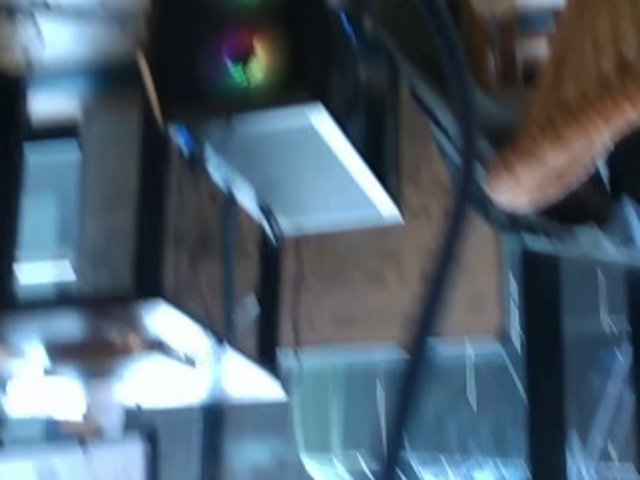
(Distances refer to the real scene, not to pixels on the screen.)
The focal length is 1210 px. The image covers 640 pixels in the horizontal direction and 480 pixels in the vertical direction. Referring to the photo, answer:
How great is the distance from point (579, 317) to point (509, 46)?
925mm

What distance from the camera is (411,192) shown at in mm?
2400

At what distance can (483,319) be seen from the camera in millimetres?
2372

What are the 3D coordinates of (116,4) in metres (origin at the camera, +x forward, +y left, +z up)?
(2.328, 0.381, 0.440)

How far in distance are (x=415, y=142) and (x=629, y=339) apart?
2.096 ft

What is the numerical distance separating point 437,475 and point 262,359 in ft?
2.709

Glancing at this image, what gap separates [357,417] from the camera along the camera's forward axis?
2672mm

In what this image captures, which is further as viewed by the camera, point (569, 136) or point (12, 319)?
point (12, 319)

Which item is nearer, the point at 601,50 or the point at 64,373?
the point at 601,50

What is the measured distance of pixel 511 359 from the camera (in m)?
2.611

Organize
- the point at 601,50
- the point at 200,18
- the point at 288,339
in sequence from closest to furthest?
the point at 601,50 → the point at 200,18 → the point at 288,339

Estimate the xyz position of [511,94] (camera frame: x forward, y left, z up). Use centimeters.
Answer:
(186.5, -29.3, 22.2)

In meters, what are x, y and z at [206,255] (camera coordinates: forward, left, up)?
(2.169, 0.202, -0.029)

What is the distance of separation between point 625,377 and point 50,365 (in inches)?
50.21

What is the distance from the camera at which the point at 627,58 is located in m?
1.108

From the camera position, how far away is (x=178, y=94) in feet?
5.556

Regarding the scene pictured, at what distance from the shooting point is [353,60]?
6.197 ft

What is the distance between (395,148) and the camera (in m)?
2.203

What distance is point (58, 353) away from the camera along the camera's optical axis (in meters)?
1.877

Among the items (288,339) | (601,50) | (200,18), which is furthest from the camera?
(288,339)

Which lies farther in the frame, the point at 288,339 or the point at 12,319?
the point at 288,339

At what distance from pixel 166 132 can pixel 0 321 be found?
35.9cm

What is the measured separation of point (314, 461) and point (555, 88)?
164.1cm
